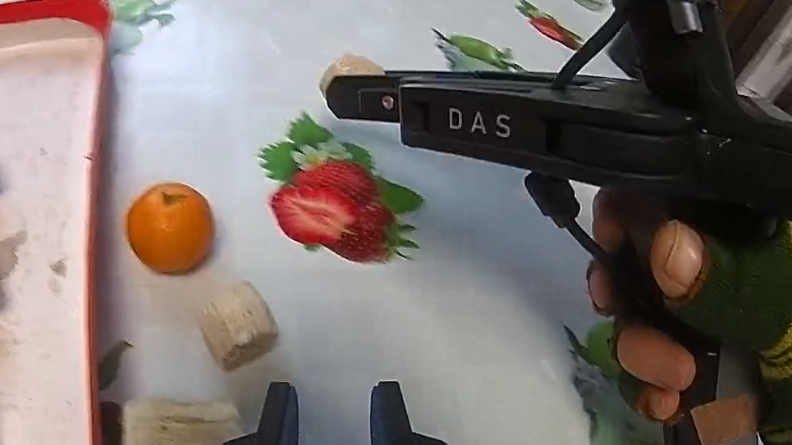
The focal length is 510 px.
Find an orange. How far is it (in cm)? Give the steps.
Position in the image: (167, 224)
Endpoints: (169, 183), (169, 273)
Size in the image = 273 - 183 = 90 px
True size ≈ 3.4 cm
Depth = focal length · true size / size in the image = 510 · 3.4 / 90 = 19.3 cm
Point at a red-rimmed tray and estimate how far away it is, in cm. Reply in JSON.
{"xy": [12, 76], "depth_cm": 23.5}
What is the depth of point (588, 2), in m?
0.534
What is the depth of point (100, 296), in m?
0.183
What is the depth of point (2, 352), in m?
0.158
